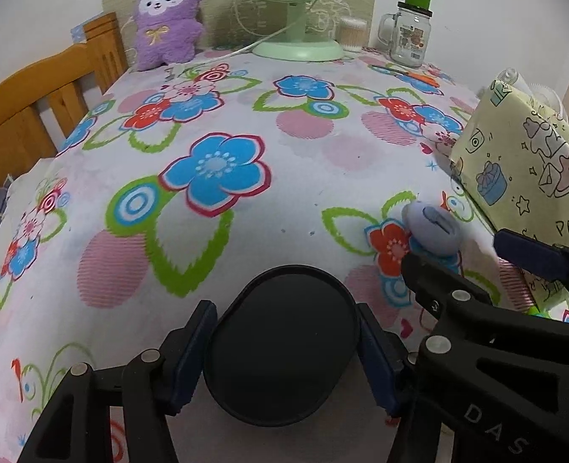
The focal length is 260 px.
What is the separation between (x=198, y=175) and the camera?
0.181m

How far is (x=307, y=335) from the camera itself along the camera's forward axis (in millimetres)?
97

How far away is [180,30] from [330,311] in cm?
48.6

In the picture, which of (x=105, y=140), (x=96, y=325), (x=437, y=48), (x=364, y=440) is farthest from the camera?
(x=437, y=48)

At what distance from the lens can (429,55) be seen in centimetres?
49.9

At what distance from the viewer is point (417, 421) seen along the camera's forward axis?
0.150 ft

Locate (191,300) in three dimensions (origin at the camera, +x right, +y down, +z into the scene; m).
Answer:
(-0.048, 0.036, 0.126)

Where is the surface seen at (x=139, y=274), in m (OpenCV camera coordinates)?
(-0.085, 0.025, 0.133)

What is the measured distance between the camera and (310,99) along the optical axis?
0.863 feet

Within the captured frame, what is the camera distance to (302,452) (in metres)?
0.083

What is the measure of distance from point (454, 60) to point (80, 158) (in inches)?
34.31

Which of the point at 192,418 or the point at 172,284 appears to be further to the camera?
the point at 172,284

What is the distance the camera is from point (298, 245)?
0.486ft

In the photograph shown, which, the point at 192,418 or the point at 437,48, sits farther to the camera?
the point at 437,48

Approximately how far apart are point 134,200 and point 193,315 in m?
0.117

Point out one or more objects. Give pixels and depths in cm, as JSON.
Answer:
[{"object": "flowered tablecloth", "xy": [321, 180], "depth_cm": 18.1}, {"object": "black oval case", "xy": [279, 344], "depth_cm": 9.5}]

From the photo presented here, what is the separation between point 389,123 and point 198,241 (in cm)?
22.1

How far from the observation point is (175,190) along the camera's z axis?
0.172 m
